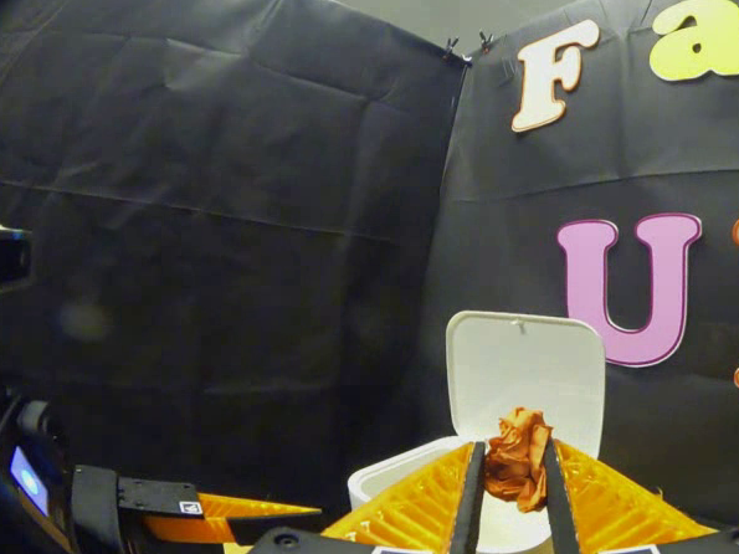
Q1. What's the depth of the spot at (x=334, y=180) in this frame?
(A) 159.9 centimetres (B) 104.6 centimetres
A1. (B)

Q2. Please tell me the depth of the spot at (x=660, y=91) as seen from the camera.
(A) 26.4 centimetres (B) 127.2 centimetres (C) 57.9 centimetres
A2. (C)

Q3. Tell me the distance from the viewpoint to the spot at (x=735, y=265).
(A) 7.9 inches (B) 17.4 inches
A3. (B)

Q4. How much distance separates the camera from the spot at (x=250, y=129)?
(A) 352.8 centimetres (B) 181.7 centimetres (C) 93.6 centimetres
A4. (C)

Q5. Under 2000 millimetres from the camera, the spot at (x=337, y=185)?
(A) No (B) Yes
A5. (B)

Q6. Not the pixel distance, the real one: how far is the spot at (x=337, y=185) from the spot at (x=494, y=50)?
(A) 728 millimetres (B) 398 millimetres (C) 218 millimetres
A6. (A)

